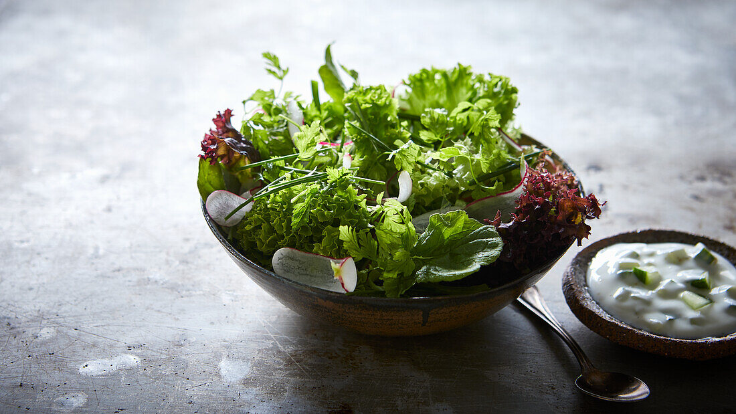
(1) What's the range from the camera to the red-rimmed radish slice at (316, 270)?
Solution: ~47.3 cm
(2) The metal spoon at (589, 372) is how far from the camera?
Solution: ~50.2 cm
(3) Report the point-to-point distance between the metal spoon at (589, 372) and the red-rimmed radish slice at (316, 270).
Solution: ~16.1 cm
